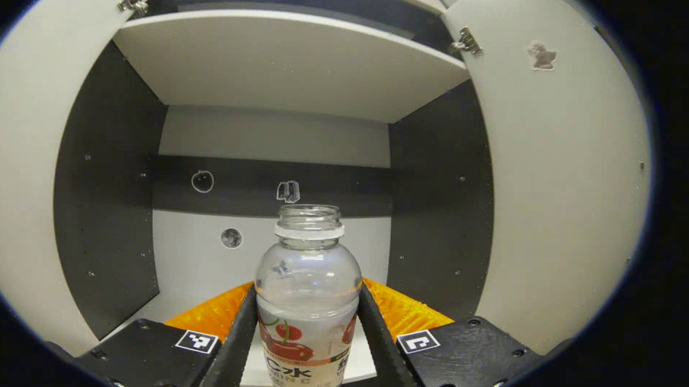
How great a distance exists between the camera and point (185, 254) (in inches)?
12.79

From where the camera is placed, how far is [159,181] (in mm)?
306

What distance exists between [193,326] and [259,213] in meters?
0.312

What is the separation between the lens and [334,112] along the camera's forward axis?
1.363ft

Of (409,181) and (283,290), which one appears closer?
(283,290)

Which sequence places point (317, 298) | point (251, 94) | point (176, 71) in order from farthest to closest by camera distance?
point (251, 94)
point (176, 71)
point (317, 298)

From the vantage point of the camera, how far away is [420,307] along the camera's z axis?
0.349 ft

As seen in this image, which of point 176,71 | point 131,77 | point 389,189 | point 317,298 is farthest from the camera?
point 389,189

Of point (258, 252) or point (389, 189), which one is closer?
point (258, 252)

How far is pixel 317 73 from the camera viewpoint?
0.917ft

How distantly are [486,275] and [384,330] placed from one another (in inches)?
8.97

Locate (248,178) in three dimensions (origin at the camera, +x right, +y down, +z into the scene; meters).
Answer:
(-0.162, -0.027, 0.367)

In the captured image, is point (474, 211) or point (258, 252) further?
point (258, 252)

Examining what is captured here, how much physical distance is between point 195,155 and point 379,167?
352 millimetres

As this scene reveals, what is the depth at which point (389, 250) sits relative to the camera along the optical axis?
474 mm

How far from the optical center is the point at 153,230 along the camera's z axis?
0.992 ft

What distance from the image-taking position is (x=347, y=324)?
0.114 m

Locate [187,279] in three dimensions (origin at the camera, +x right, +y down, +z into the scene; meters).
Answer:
(-0.275, 0.187, 0.323)

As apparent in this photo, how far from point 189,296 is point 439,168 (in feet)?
1.666

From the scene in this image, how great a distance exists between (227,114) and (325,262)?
1.201ft

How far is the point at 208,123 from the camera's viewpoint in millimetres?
339

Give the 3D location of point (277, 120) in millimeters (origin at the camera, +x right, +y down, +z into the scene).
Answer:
(-117, -150, 386)

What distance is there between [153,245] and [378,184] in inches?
17.72
